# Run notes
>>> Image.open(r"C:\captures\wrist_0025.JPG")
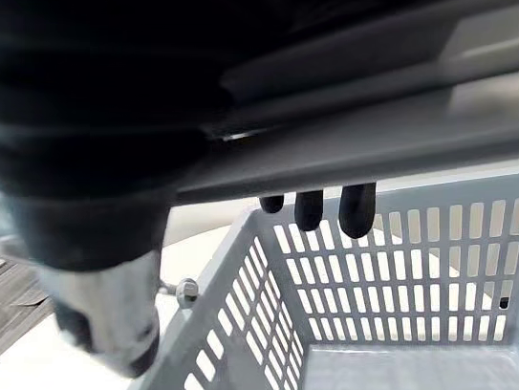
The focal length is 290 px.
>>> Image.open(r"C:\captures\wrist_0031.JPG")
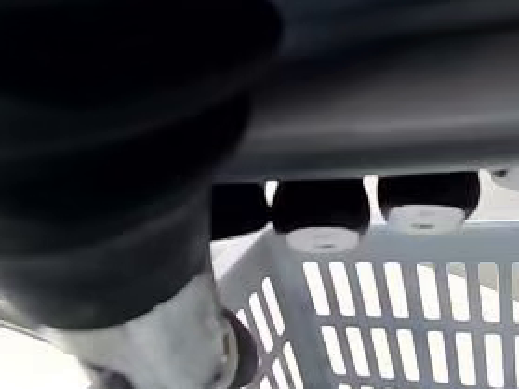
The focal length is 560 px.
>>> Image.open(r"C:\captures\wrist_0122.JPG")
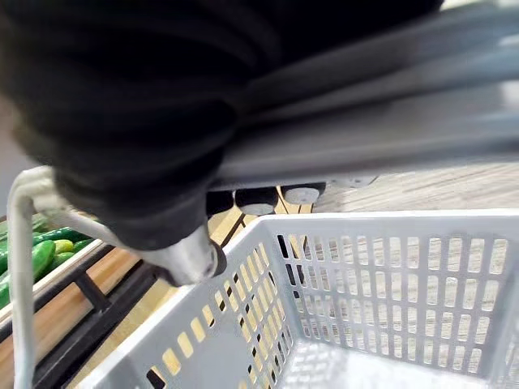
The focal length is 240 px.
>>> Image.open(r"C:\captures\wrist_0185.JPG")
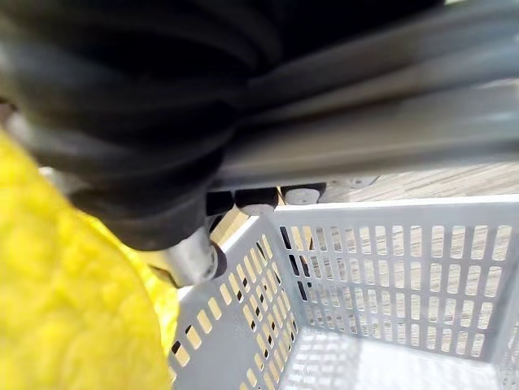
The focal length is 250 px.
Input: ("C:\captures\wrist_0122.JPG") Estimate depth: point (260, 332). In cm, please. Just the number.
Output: 28.0
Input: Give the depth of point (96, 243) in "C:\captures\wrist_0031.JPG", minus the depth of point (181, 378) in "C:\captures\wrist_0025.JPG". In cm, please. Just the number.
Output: -11.4
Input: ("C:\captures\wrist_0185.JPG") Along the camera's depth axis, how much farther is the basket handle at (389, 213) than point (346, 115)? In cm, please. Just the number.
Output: 16.3
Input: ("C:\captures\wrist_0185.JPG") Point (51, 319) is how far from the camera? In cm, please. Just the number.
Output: 5.8
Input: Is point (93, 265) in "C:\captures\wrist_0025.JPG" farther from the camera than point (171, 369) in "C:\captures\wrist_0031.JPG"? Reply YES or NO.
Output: NO
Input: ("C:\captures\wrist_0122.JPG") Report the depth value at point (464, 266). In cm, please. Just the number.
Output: 22.0
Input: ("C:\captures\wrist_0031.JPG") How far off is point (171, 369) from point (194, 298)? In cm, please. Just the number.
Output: 1.4
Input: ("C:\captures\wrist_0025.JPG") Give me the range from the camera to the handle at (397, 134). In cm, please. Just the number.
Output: 5.4
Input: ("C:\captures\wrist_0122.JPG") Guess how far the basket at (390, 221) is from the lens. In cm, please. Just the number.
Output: 23.5
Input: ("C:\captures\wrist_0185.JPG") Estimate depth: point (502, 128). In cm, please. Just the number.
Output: 5.0
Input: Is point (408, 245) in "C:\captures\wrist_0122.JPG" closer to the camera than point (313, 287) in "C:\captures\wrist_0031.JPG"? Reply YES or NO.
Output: YES
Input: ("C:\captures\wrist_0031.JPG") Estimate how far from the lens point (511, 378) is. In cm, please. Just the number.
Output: 26.1
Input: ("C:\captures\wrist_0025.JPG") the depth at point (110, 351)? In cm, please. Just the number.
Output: 8.0
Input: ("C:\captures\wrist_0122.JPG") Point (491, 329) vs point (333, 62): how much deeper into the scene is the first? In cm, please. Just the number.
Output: 17.5
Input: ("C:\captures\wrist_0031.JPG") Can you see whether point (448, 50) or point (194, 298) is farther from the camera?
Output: point (194, 298)
